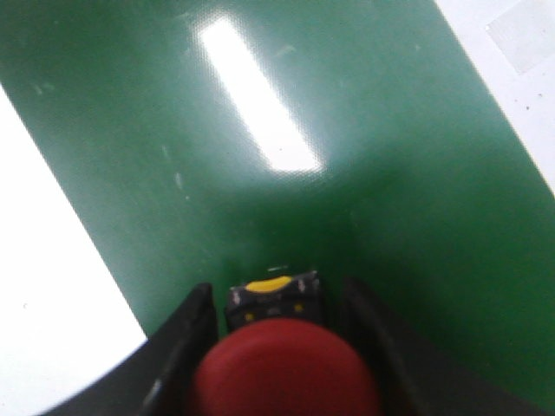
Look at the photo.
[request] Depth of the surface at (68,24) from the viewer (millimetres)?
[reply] 161
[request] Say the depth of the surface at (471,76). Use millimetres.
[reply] 146
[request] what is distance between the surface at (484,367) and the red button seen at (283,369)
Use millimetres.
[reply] 99
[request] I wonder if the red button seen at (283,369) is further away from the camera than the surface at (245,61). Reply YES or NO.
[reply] NO
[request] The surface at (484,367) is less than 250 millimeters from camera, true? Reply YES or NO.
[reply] YES
